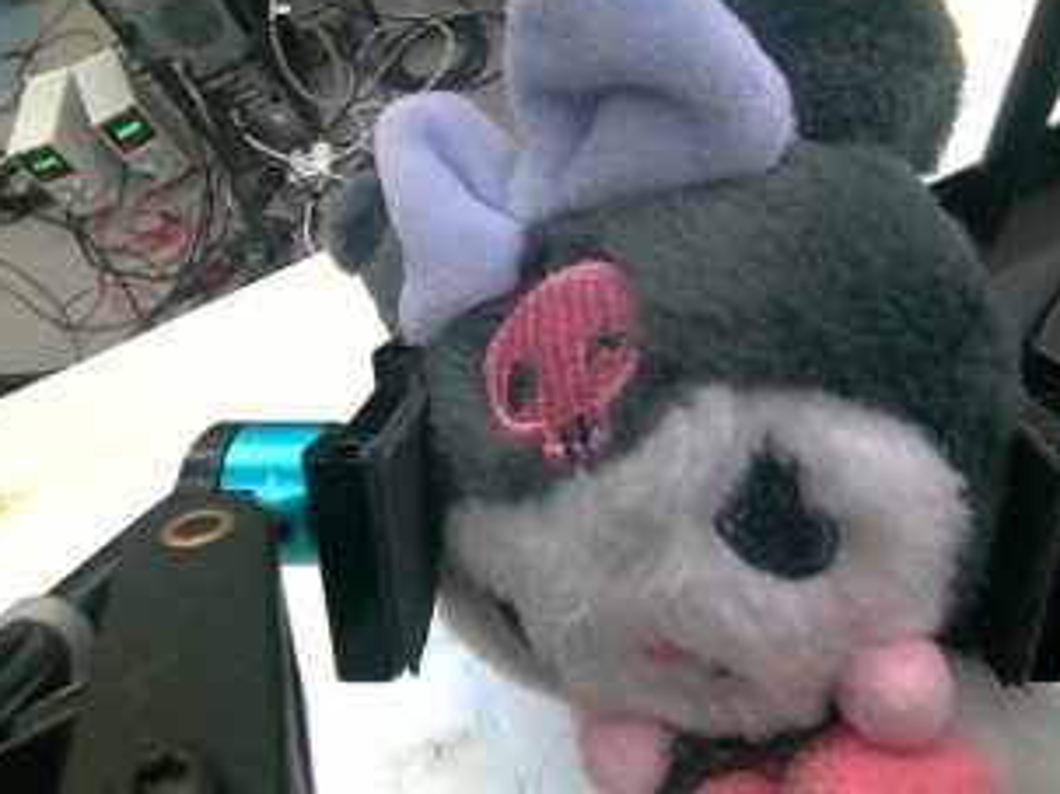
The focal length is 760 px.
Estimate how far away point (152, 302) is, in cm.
122.5
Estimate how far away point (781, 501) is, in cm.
7.8
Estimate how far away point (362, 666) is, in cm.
8.3
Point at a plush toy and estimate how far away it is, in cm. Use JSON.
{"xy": [669, 271], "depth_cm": 8.1}
